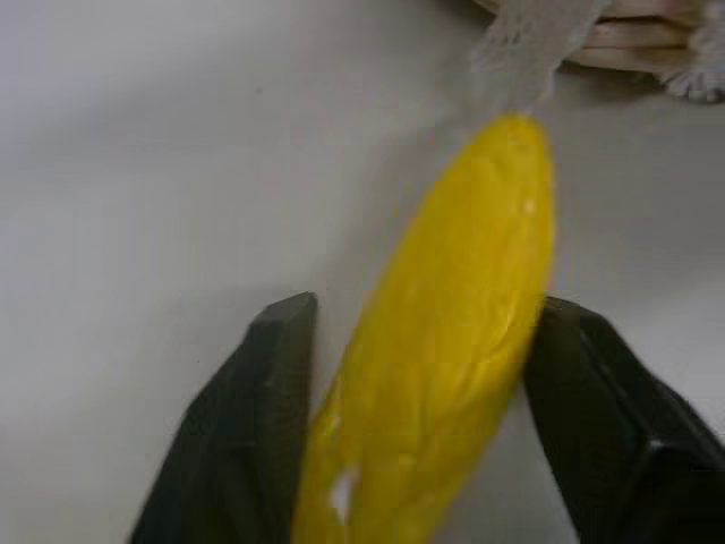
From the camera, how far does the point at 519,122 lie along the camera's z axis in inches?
3.35

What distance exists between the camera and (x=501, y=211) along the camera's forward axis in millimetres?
75

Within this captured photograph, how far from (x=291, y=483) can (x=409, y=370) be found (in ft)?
0.085

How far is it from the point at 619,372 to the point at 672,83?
8.7 centimetres

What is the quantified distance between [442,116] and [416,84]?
0.013m

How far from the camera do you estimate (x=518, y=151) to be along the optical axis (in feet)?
0.264

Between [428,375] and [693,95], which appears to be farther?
[693,95]

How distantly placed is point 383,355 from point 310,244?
4.8cm

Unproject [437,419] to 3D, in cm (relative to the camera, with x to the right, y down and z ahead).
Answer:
(1.2, 2.2, 6.8)

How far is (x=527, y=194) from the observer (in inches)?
3.05

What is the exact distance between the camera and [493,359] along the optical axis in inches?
2.82

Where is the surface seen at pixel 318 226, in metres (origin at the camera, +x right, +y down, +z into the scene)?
(-0.010, -0.012, 0.114)

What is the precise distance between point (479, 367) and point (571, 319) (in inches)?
0.72

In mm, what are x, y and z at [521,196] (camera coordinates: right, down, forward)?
(28, -14, 77)

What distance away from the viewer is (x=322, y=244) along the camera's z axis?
11.2 cm

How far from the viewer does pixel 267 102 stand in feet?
0.431

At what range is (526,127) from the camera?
0.084 meters

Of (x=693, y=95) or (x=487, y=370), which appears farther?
(x=693, y=95)

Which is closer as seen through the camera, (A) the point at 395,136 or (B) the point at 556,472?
(B) the point at 556,472

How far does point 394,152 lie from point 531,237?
0.175 feet

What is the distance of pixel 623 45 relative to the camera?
0.106m
